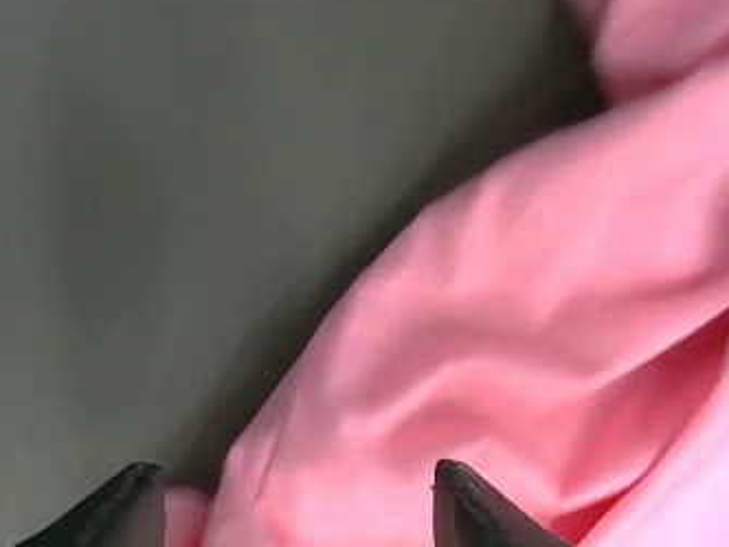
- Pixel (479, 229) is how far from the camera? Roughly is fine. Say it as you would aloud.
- Eight inches.
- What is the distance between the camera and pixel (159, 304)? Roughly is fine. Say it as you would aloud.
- Seven inches.
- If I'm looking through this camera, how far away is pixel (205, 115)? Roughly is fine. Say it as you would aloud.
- Seven inches.
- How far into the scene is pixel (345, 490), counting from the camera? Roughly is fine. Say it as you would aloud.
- Eight inches.
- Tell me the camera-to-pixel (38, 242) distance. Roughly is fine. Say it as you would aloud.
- Seven inches.
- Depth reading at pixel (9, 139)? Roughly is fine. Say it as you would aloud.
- Six inches.
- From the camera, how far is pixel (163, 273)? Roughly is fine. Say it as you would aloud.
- Seven inches.
